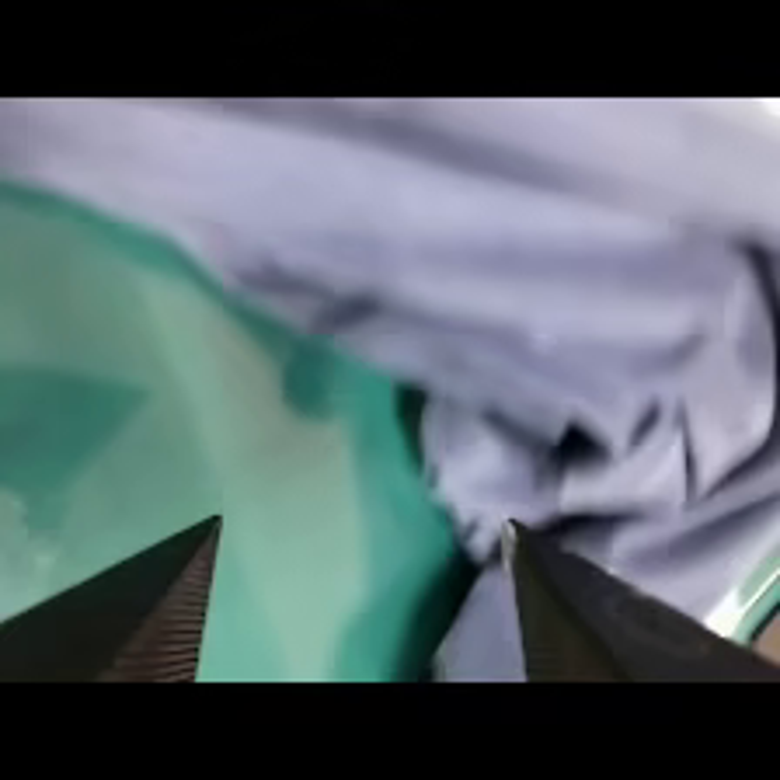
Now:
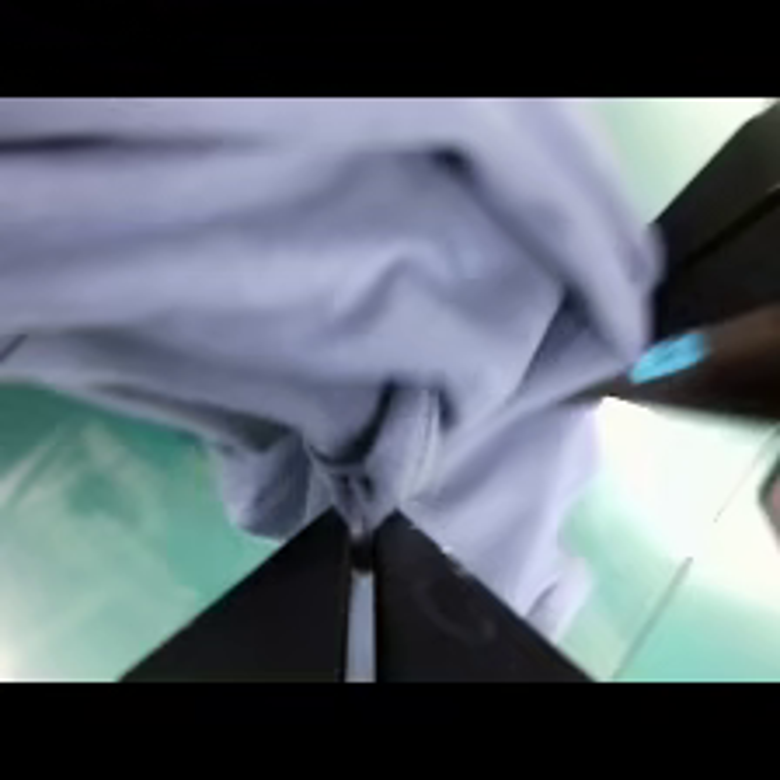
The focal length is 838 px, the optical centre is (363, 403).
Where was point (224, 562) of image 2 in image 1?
[325, 482]
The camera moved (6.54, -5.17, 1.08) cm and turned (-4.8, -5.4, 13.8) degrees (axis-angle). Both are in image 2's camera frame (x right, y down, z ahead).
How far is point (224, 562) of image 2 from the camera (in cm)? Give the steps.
Same point in image 1: (325, 482)
Lens distortion: small
Without the rotation = (325, 482) rotated by (4.8, 5.4, -13.8) degrees = (415, 410)
Shift in x = 415 - 224 = 191 px
Pixels from centre = 415 - 363 = 52 px
Depth = (focal length · move right - pixels from centre · move ahead) / shift = (838 · 6.54 - 52 · 1.08) / 191 = (5480.52 - 56.16) / 191 = 5424.36 / 191 = 28.4 cm
